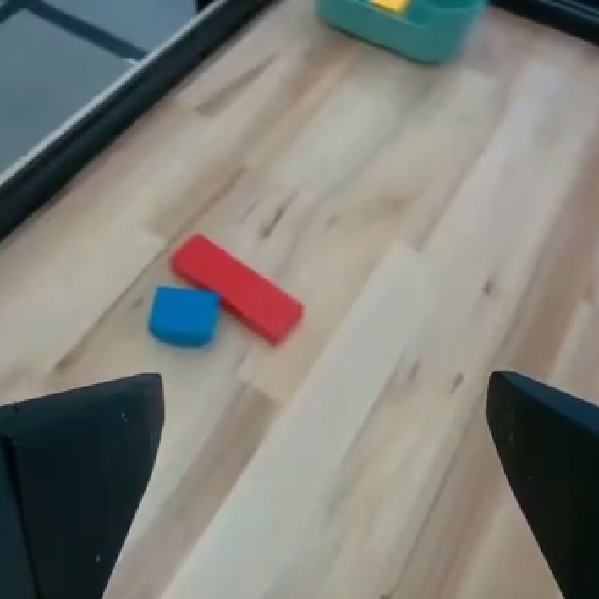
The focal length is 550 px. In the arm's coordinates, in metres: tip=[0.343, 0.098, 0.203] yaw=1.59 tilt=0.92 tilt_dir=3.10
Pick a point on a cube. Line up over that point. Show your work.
Cube: pixel (181, 315)
Spot straight below the gripper: (270, 556)
Error right in the picture: about -0.054 m
Error up in the picture: about 0.131 m
Picture right, in the arm's axes = (cos(yaw), sin(yaw)) = (cos(1.59), sin(1.59)) = (-0.019, 1.000)
Picture up, in the arm's axes = (-sin(yaw), cos(yaw)) = (-1.000, -0.019)
Move = error right * picture right + error up * picture up = -0.054 * (-0.019, 1.000) + 0.131 * (-1.000, -0.019) = (-0.130, -0.056) m
Target = tip + move = (0.343, 0.098) + (-0.130, -0.056) = (0.213, 0.042) m
Length of the move = sqrt((-0.130)^2 + (-0.056)^2) = 0.142 m
Already lined up (within 0.02 m)? 0.142 >= 0.02, so no
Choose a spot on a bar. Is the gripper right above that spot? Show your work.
Bar: pixel (236, 288)
Spot straight below the gripper: (270, 556)
Error right in the picture: about -0.023 m
Error up in the picture: about 0.155 m
Picture right, in the arm's axes = (cos(yaw), sin(yaw)) = (cos(1.59), sin(1.59)) = (-0.019, 1.000)
Picture up, in the arm's axes = (-sin(yaw), cos(yaw)) = (-1.000, -0.019)
Move = error right * picture right + error up * picture up = -0.023 * (-0.019, 1.000) + 0.155 * (-1.000, -0.019) = (-0.155, -0.026) m
Target = tip + move = (0.343, 0.098) + (-0.155, -0.026) = (0.188, 0.072) m
Length of the move = sqrt((-0.155)^2 + (-0.026)^2) = 0.157 m
Lined up (within 0.02 m)? 0.157 >= 0.02, so no
